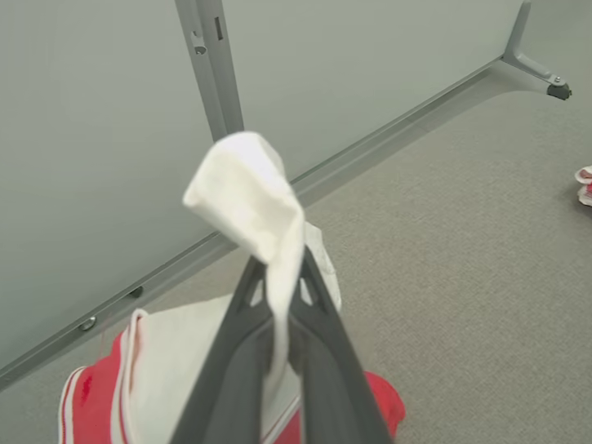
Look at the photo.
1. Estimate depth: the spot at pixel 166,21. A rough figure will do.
About 0.43 metres
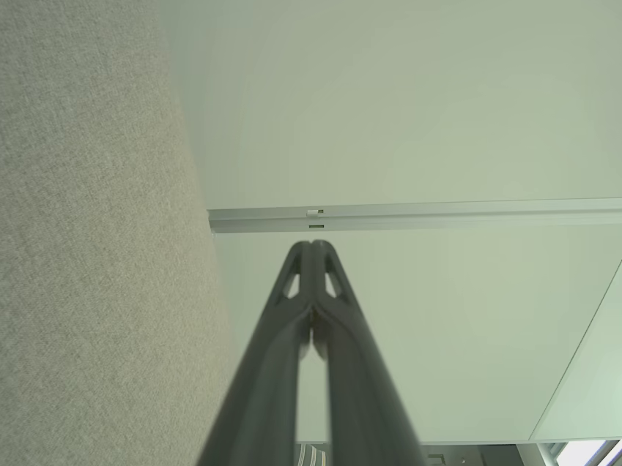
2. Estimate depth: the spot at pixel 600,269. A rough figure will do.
About 0.71 metres
